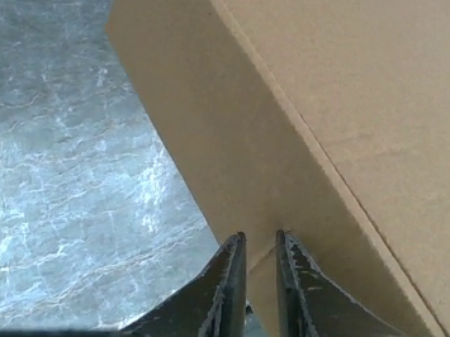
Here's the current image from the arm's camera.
The forward distance from the fingertips along the approach axis to the box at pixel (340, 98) is 43 millimetres.
The left/right displacement of the box relative to the tool tip is 26 millimetres to the right.
